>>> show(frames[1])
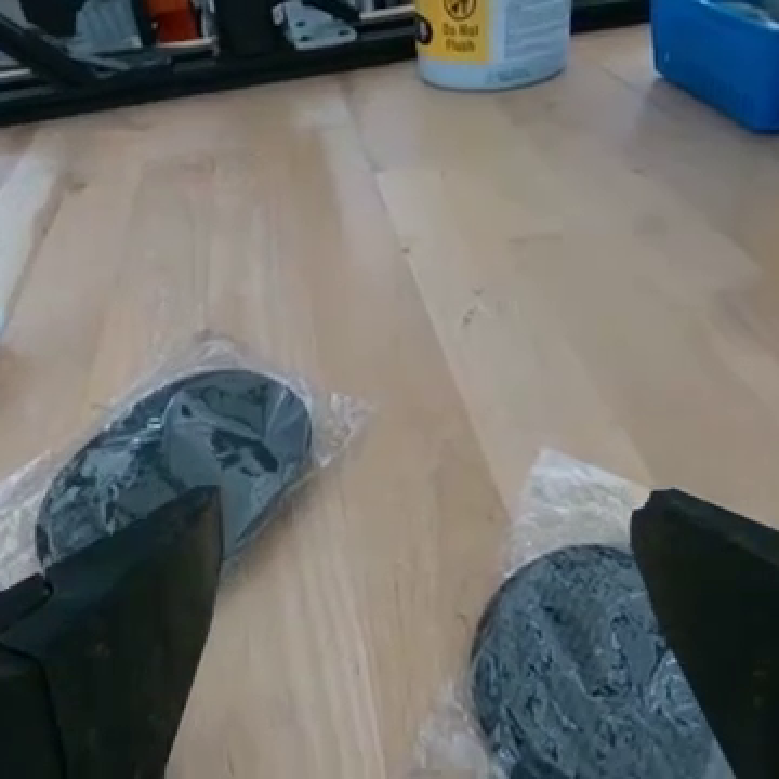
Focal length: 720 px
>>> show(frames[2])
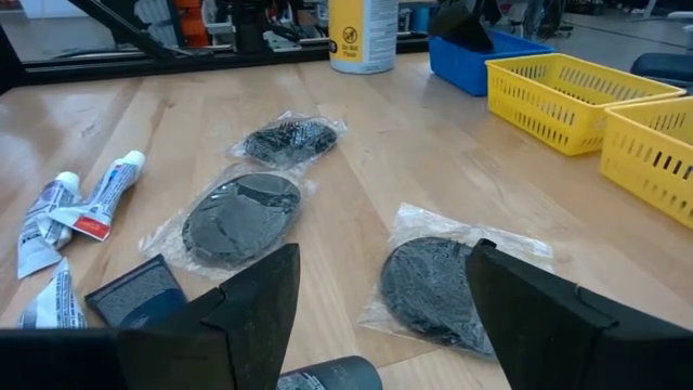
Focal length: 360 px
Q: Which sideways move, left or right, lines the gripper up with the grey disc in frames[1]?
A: right
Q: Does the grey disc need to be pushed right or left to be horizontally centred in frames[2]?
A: right
